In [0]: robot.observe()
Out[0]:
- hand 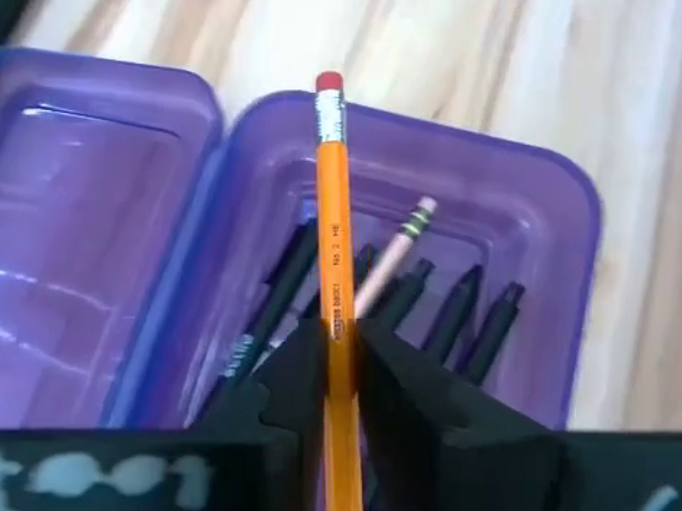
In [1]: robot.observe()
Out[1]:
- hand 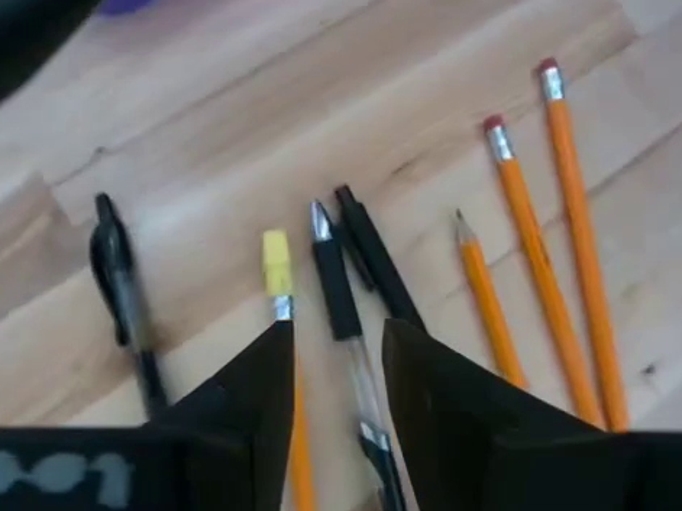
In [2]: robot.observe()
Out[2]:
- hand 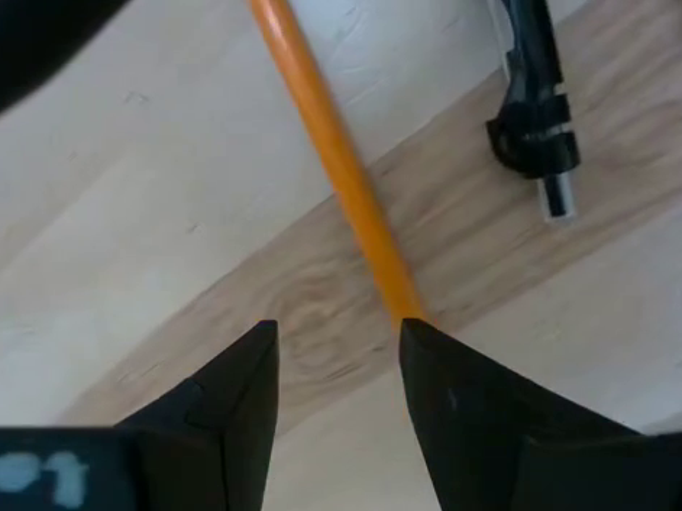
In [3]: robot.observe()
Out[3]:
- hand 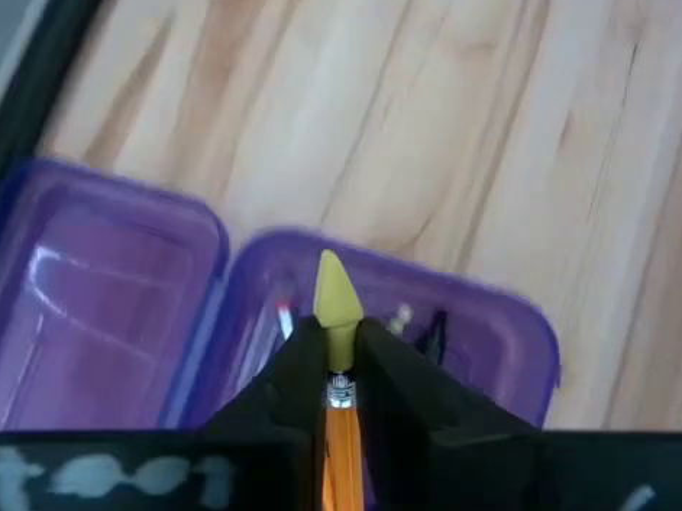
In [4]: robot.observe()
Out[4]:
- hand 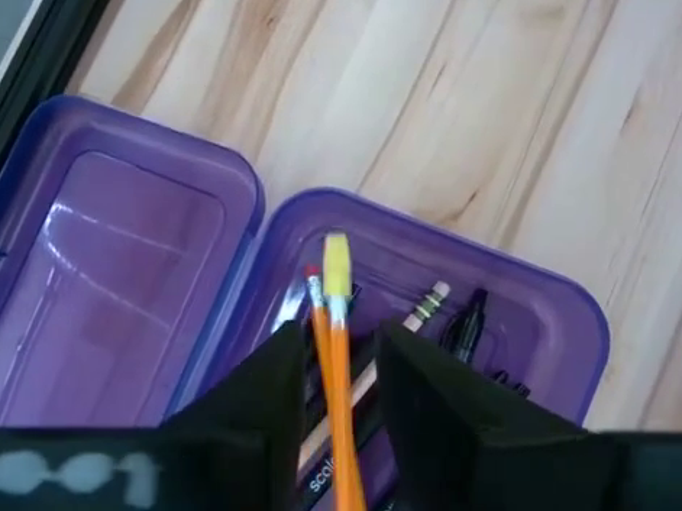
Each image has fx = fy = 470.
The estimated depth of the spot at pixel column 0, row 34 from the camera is 23cm.
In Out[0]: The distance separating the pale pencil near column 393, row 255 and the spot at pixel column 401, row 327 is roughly 3cm.
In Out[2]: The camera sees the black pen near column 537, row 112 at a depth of 10cm.
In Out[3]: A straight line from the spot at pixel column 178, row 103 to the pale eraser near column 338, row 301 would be 19cm long.
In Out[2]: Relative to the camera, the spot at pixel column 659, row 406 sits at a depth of 12cm.
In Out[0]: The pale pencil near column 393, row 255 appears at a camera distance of 19cm.
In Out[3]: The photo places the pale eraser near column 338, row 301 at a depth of 10cm.
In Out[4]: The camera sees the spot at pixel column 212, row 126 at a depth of 23cm.
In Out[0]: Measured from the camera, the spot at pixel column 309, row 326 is 10cm away.
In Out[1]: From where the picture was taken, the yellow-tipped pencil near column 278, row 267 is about 17cm away.
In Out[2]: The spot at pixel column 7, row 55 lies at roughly 12cm from the camera.
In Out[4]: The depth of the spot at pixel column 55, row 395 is 22cm.
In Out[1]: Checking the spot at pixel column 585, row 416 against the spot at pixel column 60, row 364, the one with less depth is the spot at pixel column 60, row 364.
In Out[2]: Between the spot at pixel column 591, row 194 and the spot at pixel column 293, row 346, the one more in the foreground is the spot at pixel column 591, row 194.
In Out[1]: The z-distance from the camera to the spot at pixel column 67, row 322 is 16cm.
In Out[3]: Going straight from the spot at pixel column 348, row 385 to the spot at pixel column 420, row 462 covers 4cm.
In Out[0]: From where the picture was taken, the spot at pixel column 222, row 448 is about 3cm away.
